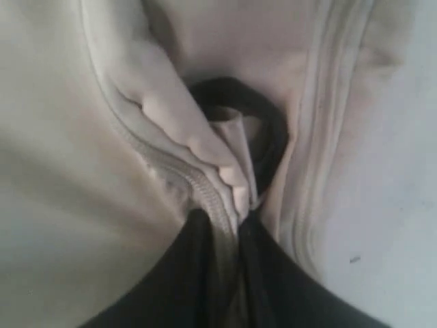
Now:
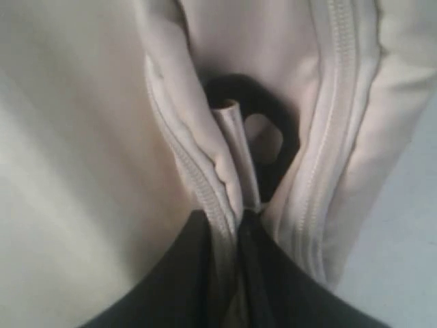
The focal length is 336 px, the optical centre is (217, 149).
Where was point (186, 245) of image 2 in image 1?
on the gripper
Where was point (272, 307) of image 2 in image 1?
on the gripper
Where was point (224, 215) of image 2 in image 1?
moved
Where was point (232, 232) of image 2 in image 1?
moved
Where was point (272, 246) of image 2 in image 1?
on the gripper
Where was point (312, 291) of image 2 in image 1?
on the gripper
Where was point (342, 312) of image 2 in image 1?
on the gripper
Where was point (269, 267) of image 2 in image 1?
on the gripper
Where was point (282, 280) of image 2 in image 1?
on the gripper
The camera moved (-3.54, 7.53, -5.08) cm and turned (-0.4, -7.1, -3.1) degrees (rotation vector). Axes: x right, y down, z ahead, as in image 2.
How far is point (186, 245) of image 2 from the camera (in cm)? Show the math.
Same point in image 1: it moves with the camera, so can't triangulate
Depth by eye ≈ 9.3 cm
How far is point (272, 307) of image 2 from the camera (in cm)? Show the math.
Same point in image 1: it moves with the camera, so can't triangulate
Depth by eye ≈ 6.4 cm
